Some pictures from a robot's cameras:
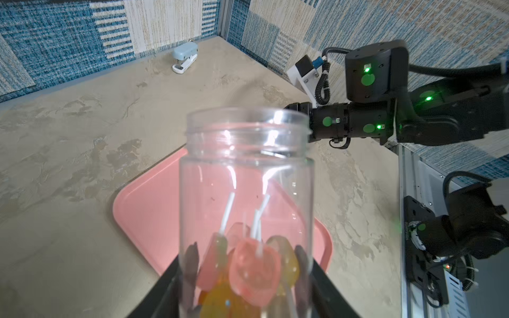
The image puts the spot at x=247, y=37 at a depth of 0.662 m.
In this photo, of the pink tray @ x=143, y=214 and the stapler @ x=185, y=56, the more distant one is the stapler.
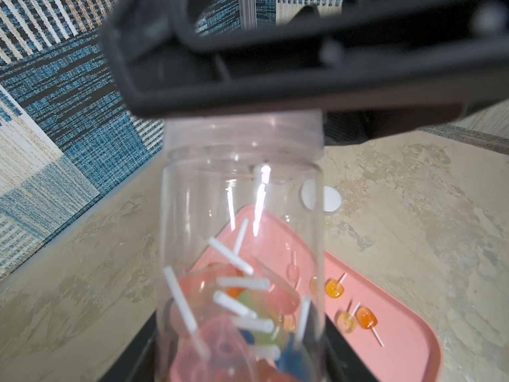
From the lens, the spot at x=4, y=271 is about 0.382 m away.
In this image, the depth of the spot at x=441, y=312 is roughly 0.303 m.
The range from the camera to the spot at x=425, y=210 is 0.389 m.
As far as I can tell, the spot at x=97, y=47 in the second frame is 0.370 m from the camera.
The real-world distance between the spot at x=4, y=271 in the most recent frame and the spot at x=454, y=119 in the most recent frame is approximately 0.628 m.
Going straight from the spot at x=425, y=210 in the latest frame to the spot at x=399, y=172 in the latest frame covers 0.081 m.
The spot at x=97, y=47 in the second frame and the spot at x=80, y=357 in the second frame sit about 0.461 m from each other.
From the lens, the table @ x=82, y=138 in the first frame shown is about 0.303 m away.
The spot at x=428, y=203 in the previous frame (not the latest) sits 0.447 m from the camera.
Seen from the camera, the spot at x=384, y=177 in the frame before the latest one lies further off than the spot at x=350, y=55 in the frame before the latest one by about 0.214 m.
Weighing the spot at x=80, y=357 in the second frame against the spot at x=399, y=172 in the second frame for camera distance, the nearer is the spot at x=80, y=357 in the second frame.
